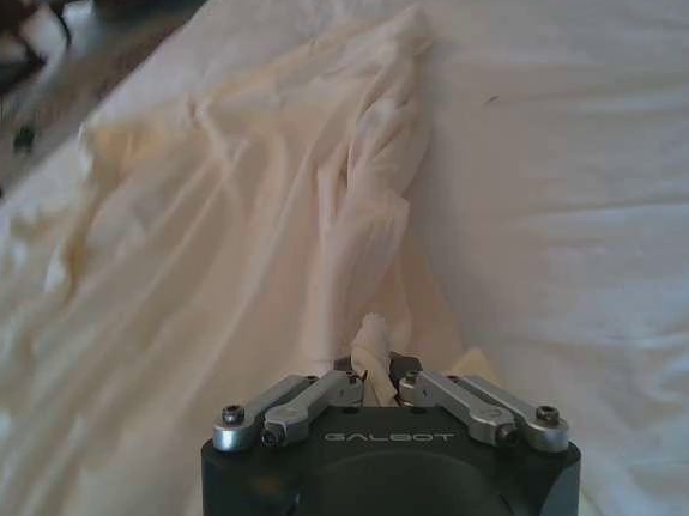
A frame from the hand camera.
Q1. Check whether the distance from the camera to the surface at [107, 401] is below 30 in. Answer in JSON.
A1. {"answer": true}

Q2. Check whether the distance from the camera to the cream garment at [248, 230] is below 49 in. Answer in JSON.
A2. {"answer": true}

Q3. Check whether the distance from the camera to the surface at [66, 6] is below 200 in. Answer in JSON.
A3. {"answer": true}

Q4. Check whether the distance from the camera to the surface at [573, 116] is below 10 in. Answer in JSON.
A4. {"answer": false}

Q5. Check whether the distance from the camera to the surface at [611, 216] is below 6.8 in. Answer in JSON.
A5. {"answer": false}

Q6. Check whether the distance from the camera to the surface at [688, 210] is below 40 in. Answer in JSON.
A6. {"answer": true}

